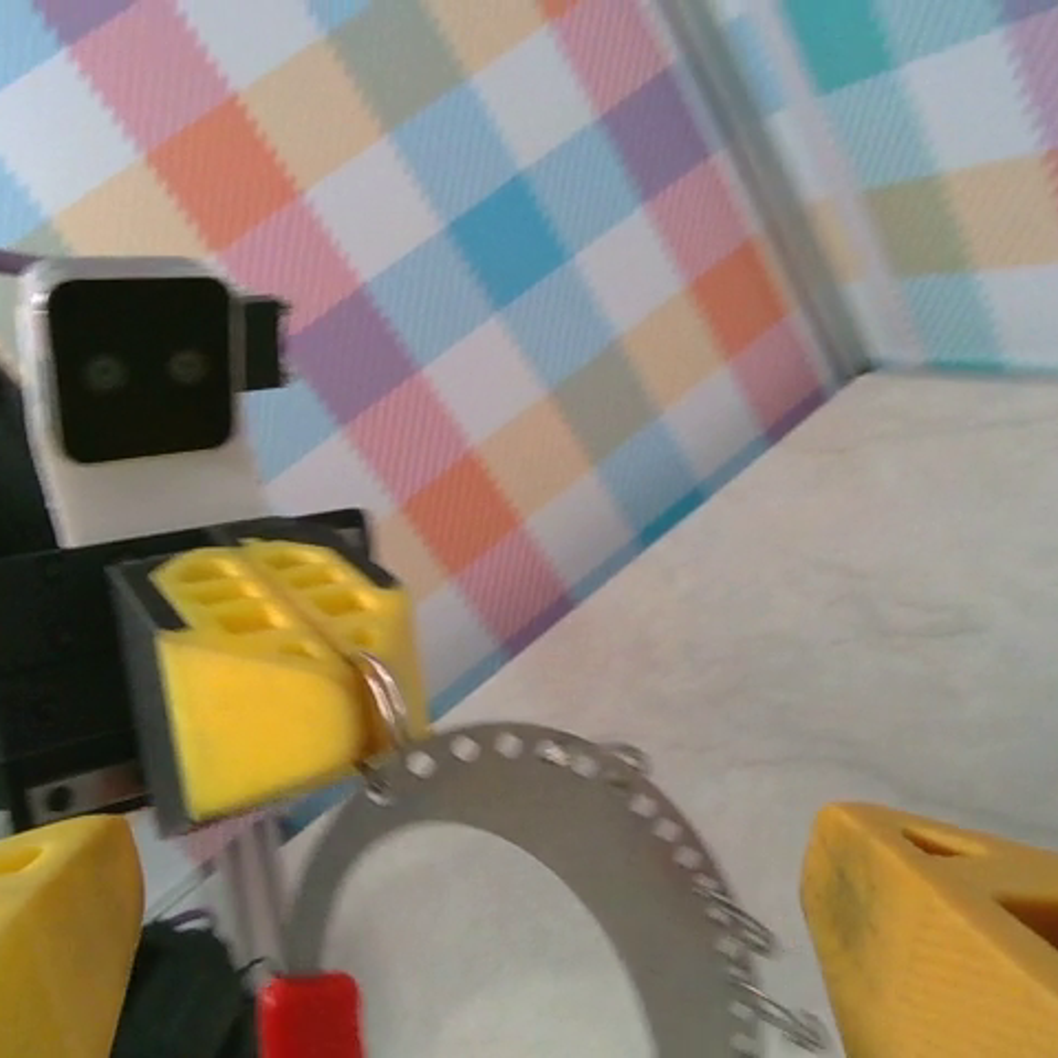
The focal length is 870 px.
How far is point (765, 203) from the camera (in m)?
0.818
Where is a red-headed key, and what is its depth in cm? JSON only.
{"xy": [311, 1015], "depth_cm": 14.1}
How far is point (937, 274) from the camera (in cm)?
73.8
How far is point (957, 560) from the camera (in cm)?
56.4
